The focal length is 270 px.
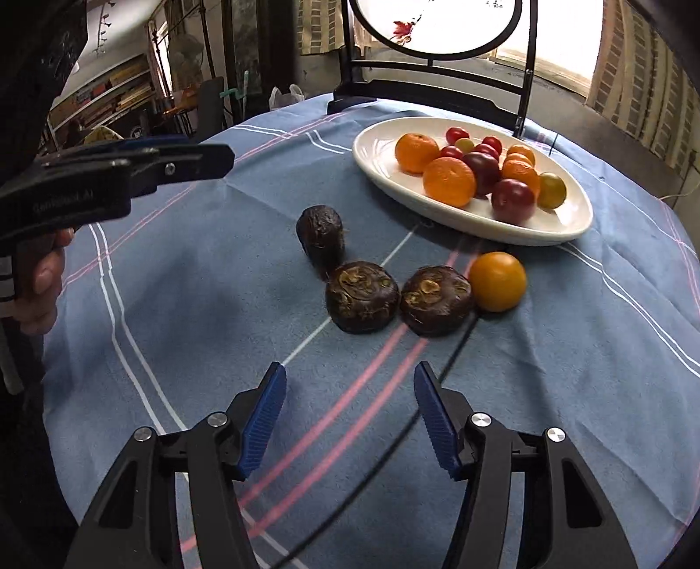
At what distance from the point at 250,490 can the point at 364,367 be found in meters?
0.087

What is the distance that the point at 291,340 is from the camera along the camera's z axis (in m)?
0.148

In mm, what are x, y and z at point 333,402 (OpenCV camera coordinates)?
(-8, 58, 125)

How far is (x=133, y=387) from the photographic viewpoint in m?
0.124

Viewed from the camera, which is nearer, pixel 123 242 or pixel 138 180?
pixel 138 180

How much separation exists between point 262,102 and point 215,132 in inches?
20.31

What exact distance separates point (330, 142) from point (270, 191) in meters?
0.140

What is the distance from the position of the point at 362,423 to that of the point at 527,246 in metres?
0.182

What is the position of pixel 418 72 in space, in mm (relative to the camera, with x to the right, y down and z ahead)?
(301, -947, 901)

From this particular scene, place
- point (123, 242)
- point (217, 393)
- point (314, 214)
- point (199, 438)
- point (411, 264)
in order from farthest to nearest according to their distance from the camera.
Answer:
point (123, 242) → point (411, 264) → point (314, 214) → point (217, 393) → point (199, 438)

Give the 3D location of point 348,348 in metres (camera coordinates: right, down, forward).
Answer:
(-0.001, 0.035, 0.145)

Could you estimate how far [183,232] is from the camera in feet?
0.737

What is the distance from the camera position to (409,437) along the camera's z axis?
111mm

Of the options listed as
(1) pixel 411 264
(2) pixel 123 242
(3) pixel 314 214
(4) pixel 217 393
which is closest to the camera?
(4) pixel 217 393

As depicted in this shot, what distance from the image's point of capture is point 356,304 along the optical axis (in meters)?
0.140

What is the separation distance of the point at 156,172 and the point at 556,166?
1.240ft

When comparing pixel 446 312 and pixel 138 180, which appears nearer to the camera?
pixel 138 180

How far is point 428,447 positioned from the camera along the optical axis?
0.107 meters

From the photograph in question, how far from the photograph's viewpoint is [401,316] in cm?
15.4

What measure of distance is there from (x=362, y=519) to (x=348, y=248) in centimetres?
16.9

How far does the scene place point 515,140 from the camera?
0.277 meters

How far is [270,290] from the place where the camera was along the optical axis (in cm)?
17.2

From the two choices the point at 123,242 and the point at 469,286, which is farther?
the point at 123,242
